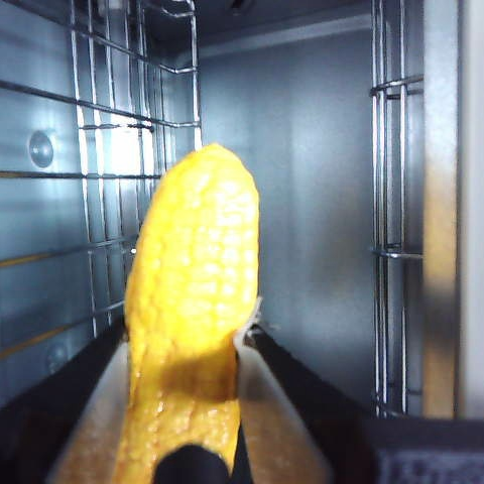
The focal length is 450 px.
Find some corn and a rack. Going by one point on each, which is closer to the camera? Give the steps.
Corn: pixel (191, 294), depth ~ 11.4 cm
Rack: pixel (137, 108), depth ~ 30.1 cm
Comparison: 11.4 < 30.1
Answer: corn
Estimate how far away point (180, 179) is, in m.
0.119
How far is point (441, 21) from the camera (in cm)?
10.4
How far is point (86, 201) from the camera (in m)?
0.274
